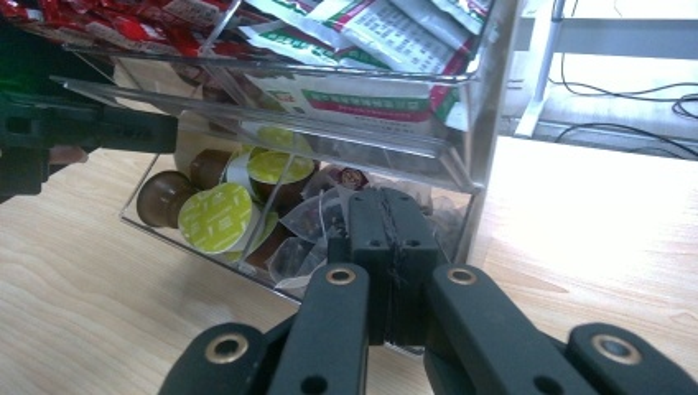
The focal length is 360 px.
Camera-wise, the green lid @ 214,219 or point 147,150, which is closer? I'd say point 147,150.
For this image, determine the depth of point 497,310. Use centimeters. The depth is 6.2 centimeters.
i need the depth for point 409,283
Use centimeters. Maybe 8.2 centimeters.
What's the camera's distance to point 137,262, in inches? Roughly 13.9 inches from the viewpoint.
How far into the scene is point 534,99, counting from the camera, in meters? 1.702 meters from the camera.
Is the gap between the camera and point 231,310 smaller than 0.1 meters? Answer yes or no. no
